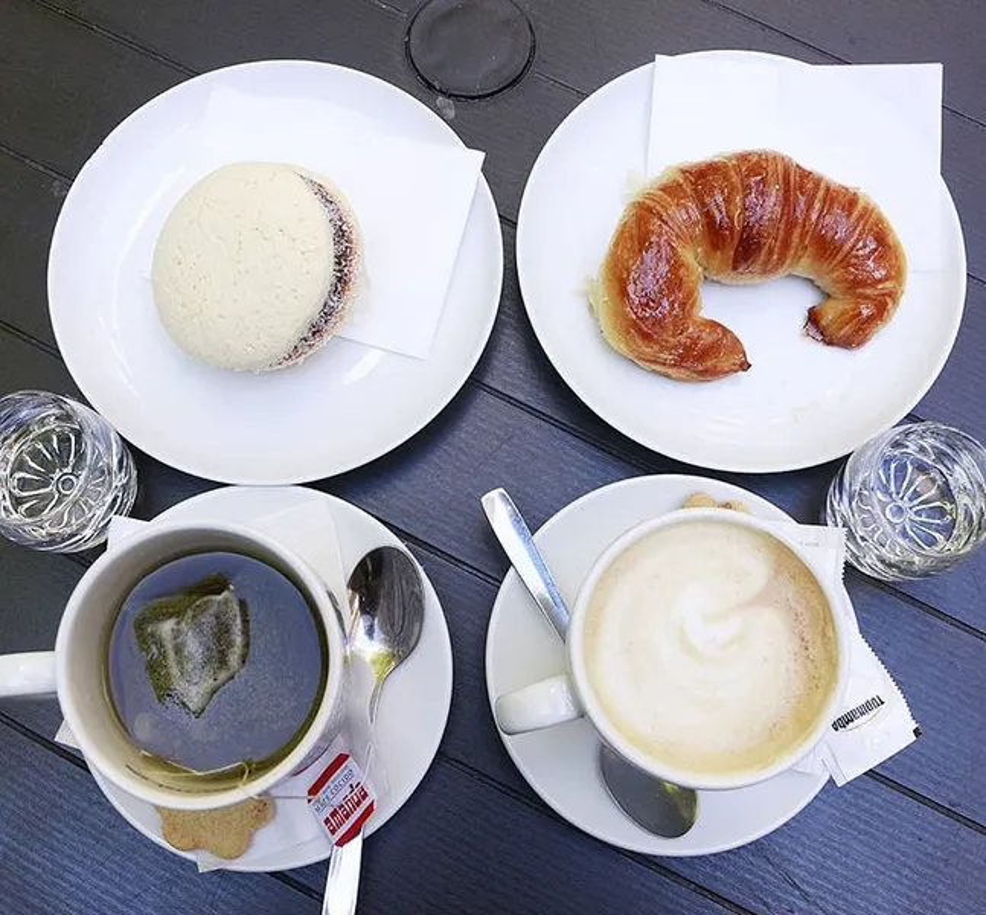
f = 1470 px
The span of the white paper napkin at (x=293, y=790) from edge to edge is twelve centimetres.
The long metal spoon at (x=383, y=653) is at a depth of fifty-seven centimetres.
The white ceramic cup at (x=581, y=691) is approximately nine centimetres in width.
